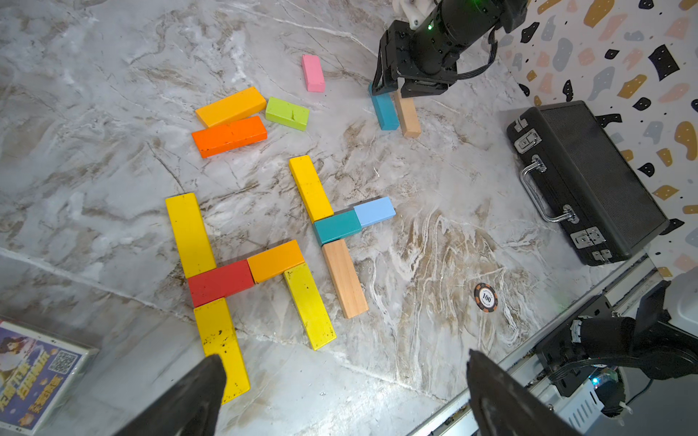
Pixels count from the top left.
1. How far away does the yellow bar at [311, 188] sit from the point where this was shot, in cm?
33.0 centimeters
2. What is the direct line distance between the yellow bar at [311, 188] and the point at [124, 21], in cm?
35.2 centimeters
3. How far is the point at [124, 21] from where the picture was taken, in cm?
35.0 centimeters
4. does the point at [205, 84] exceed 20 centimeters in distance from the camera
yes
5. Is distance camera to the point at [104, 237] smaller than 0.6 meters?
yes
